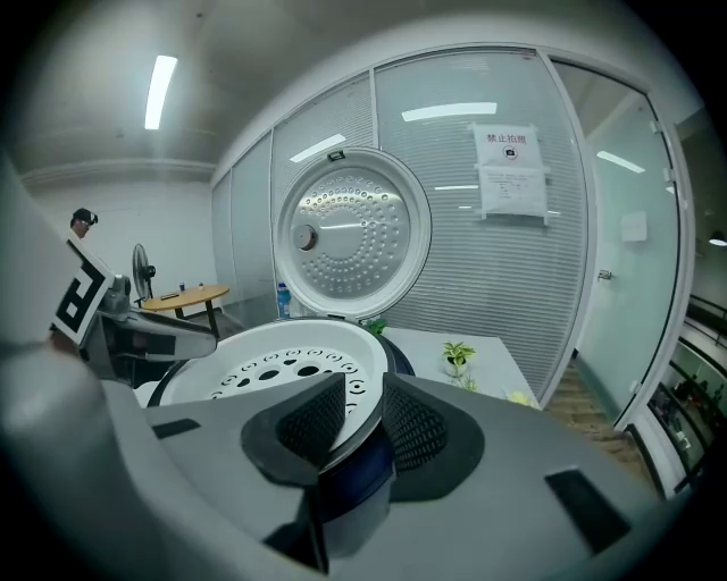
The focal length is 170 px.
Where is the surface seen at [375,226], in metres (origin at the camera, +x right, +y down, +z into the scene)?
(0.020, -0.093, 0.243)

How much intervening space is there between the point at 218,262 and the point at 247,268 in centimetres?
127.4

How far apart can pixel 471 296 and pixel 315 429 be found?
3.436ft

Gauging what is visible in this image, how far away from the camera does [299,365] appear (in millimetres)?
193

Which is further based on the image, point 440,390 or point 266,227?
point 266,227

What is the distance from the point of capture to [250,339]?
0.714ft

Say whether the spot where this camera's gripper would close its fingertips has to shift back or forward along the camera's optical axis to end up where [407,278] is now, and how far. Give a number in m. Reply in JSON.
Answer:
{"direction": "forward", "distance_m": 0.122}

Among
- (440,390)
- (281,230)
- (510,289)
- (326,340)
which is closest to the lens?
(440,390)

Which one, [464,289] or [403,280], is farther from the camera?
[464,289]

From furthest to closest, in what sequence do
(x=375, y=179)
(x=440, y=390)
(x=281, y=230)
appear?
(x=281, y=230) > (x=375, y=179) > (x=440, y=390)

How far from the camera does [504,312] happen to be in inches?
31.32

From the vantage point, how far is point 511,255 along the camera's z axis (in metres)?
0.735

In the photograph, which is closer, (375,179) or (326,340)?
(326,340)

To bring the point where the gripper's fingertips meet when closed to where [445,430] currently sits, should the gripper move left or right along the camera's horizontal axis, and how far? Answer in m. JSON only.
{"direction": "right", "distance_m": 0.040}

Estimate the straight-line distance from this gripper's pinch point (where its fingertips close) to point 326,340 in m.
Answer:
0.102

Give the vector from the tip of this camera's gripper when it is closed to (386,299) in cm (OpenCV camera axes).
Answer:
(4.3, -3.9, 13.7)

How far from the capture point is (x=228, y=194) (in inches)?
86.92

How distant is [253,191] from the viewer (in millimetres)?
1857

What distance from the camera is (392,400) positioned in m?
0.090

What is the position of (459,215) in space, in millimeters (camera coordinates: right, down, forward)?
(550, -421, 848)

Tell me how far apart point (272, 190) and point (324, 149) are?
81.8cm

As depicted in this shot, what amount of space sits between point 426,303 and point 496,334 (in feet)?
1.528

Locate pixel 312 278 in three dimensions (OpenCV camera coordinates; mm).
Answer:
(-87, -19, 298)

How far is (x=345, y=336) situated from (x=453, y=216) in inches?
38.97

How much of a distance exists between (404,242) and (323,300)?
164 mm

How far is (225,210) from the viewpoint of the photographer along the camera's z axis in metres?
2.338

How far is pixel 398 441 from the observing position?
79 mm
